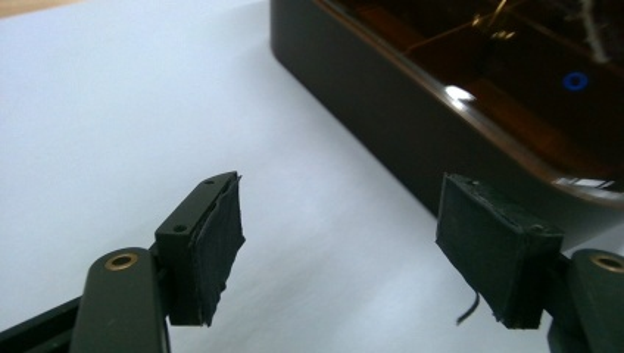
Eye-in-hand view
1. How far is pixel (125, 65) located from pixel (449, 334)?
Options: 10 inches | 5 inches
10 inches
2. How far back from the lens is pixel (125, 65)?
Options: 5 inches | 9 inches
9 inches
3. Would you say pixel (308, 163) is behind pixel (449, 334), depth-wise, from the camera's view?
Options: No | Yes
Yes
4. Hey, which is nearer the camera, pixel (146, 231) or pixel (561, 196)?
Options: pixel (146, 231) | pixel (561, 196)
pixel (561, 196)
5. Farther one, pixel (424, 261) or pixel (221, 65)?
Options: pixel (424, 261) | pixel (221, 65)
pixel (221, 65)
